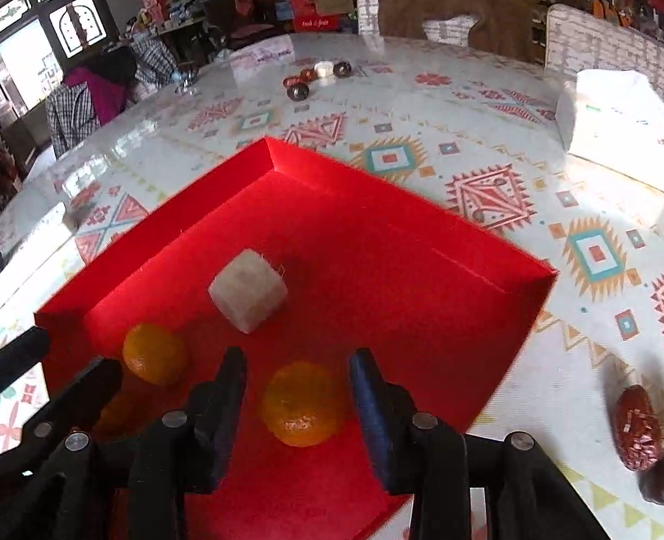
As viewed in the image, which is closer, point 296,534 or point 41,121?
point 296,534

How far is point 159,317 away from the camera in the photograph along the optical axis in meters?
0.193

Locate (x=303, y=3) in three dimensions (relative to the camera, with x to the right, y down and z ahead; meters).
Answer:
(-0.158, -2.090, 2.006)

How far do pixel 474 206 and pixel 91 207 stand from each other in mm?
389

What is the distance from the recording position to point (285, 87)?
0.422 m

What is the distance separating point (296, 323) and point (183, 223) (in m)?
0.128

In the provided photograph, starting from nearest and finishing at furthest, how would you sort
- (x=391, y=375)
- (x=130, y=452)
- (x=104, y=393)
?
(x=130, y=452) < (x=104, y=393) < (x=391, y=375)

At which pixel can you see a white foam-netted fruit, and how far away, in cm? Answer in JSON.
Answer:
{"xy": [248, 291], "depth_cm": 15.7}

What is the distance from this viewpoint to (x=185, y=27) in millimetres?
2636

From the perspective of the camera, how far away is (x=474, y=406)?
0.450ft

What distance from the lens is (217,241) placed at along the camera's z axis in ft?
0.749

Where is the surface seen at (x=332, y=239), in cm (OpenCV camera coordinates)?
(0.0, -1.9, 21.4)

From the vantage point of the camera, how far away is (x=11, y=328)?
0.207 metres

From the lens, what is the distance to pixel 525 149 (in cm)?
26.1

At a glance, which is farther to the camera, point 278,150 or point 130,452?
point 278,150

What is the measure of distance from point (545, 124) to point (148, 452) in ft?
1.356

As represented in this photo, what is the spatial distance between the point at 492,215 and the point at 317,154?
130 mm

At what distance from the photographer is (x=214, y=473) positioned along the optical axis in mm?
62
